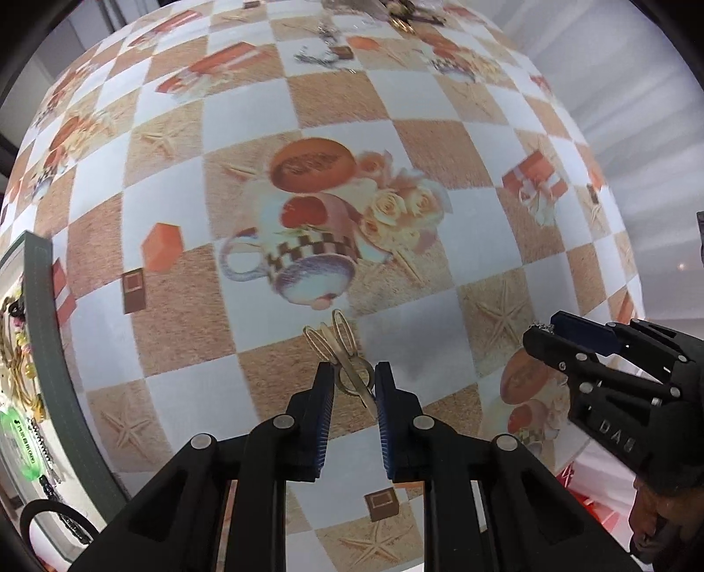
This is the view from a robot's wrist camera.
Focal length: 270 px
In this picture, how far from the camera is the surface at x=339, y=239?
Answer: 149 millimeters.
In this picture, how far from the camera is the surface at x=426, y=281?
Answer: 156 millimeters.
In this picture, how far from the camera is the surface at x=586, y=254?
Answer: 193 millimeters.
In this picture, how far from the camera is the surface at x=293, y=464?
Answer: 60 millimeters.
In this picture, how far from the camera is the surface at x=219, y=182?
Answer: 139 millimeters.
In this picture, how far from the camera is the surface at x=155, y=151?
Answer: 131 millimeters.
